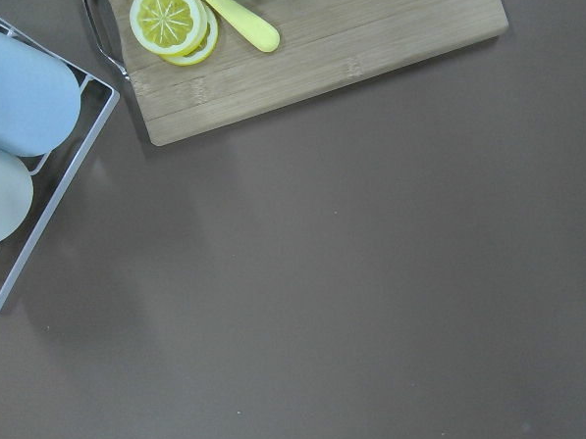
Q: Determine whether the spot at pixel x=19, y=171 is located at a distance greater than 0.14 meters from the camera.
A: Yes.
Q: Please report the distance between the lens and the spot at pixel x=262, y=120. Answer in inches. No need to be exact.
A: I'd say 16 inches.
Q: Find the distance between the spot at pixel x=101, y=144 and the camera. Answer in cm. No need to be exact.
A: That's 41 centimeters.
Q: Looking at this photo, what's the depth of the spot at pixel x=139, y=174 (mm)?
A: About 411 millimeters from the camera.
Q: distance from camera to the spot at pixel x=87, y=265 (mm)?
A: Close to 410 millimeters.
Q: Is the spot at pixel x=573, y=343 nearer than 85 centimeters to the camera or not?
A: Yes.
